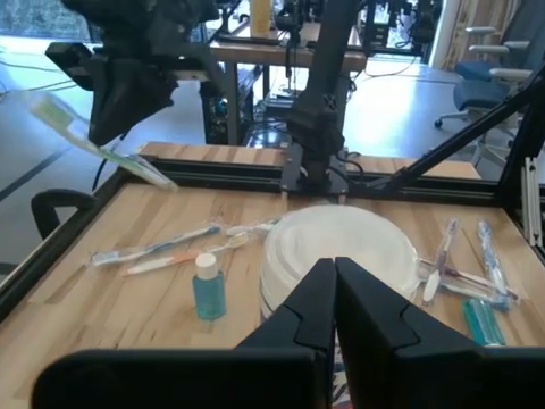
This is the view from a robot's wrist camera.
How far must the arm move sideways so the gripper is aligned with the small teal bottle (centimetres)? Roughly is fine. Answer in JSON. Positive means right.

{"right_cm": -12}

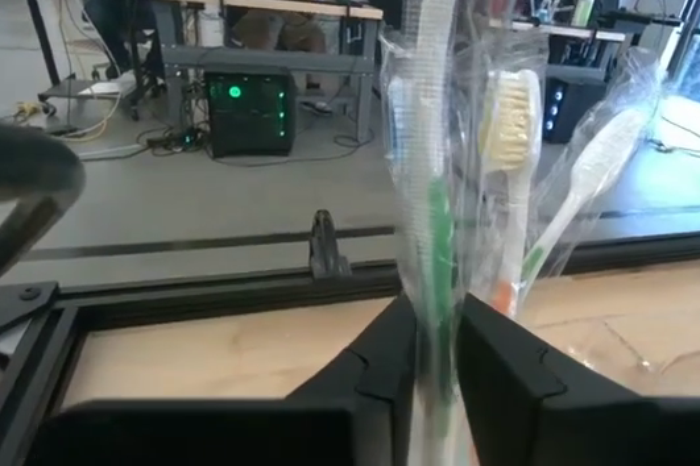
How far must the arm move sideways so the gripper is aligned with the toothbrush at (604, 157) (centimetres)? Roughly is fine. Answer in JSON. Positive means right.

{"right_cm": 6}

